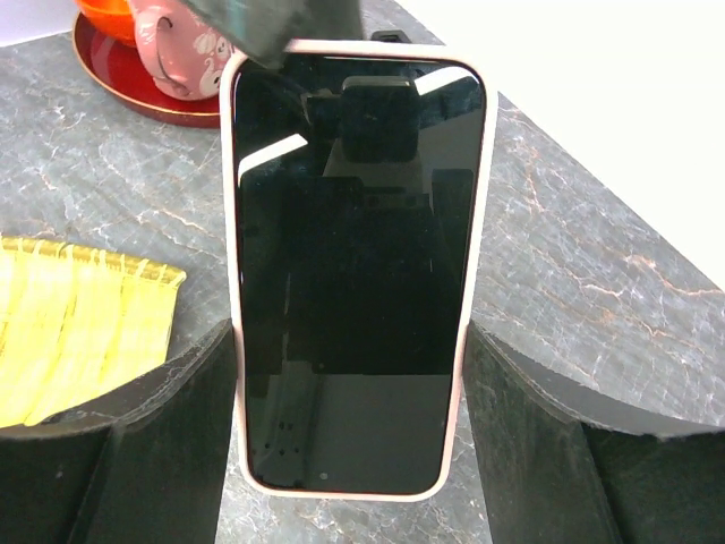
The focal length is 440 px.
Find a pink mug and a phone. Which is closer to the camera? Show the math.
Pink mug: at (185, 56), depth ~ 43.2 cm
Phone: at (358, 144), depth ~ 12.1 cm
Compare the depths: 12.1 < 43.2
Closer: phone
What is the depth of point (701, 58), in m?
0.415
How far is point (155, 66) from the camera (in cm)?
39.9
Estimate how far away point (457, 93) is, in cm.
11.7
